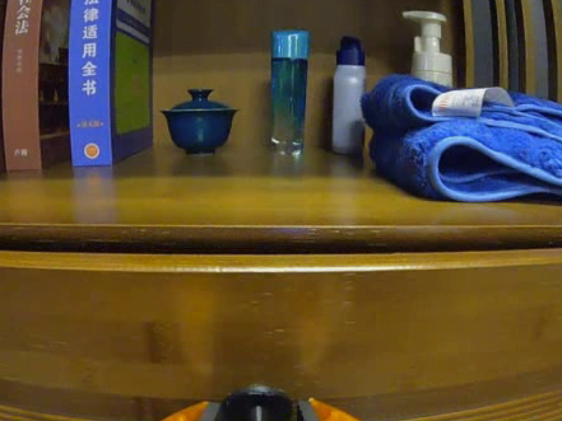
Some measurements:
<question>Estimate the true distance between the glossy brown wooden countertop seen at (230, 200) and the small dark-blue lidded ceramic cup seen at (200, 121).</question>
<answer>20.2 cm</answer>
<question>Which of the blue upright book seen at (107, 43) and the white pump dispenser seen at (430, 48) is at the front, depth-wise?</question>
<answer>the blue upright book</answer>
<question>Based on this photo, what's the distance between the folded blue towel seen at (495, 144) and the spot at (41, 32)?</question>
<answer>35.9 cm</answer>
<question>Calculate the distance from the blue upright book seen at (107, 43) to the blue cap seen at (351, 52).</question>
<answer>23.0 cm</answer>
